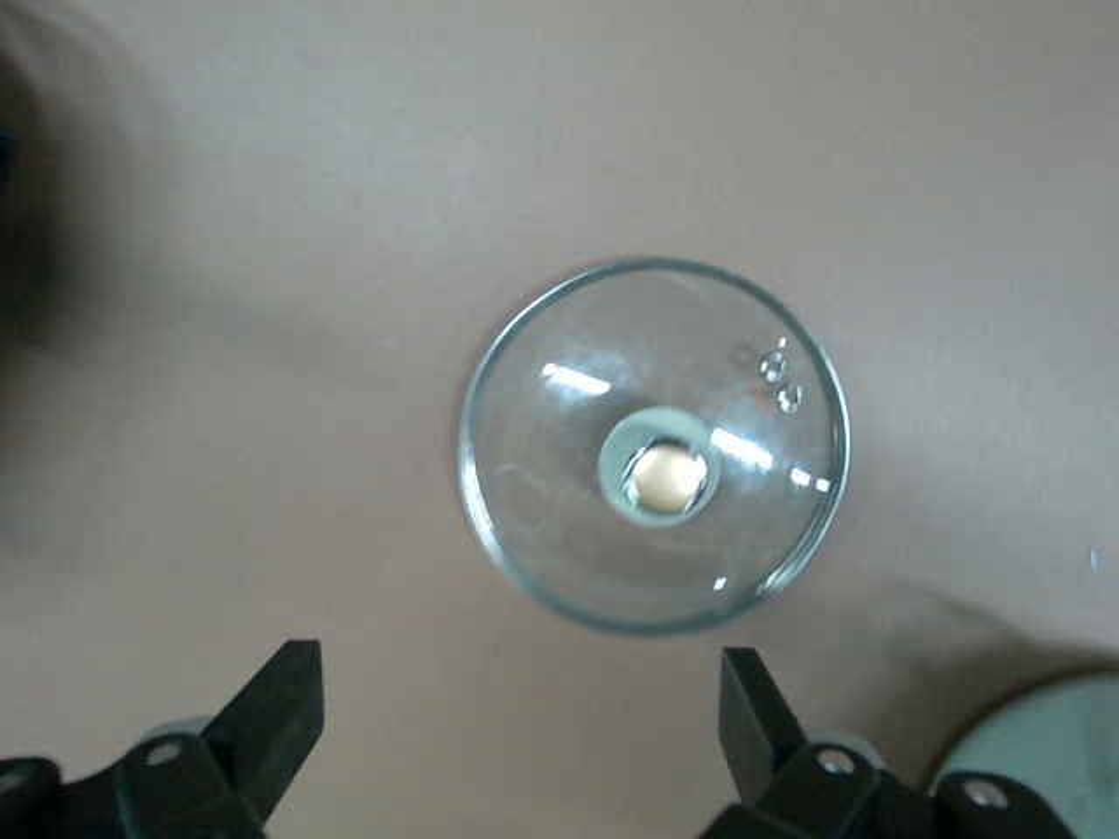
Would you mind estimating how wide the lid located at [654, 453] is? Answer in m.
My estimate is 0.243 m.
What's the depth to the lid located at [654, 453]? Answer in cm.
Maybe 37.0 cm.
